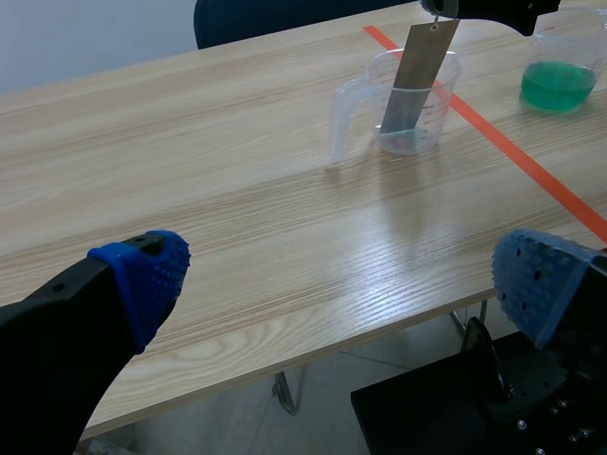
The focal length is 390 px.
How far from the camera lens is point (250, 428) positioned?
37.17 inches

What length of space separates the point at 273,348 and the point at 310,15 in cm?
66.1

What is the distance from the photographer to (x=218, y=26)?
691mm

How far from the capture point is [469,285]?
0.312 metres

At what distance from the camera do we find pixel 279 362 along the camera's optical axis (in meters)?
0.286

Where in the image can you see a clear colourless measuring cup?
(443,109)

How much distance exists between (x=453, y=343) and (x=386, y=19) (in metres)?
0.798

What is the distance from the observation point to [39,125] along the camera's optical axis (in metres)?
0.557

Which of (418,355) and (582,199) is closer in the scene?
(582,199)

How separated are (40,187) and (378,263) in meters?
0.398

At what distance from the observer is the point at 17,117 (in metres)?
0.578

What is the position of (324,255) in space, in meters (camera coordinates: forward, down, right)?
(0.348, 0.025, 0.019)

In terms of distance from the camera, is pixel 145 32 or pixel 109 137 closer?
pixel 109 137

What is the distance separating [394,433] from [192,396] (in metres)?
0.278

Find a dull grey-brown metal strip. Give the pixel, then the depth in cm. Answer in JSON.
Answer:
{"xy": [418, 80], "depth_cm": 36.9}

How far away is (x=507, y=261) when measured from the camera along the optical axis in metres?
0.102

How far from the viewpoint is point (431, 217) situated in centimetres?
36.6

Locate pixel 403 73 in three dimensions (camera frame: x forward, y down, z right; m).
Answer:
(0.363, -0.143, 0.093)

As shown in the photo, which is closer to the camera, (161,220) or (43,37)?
(161,220)
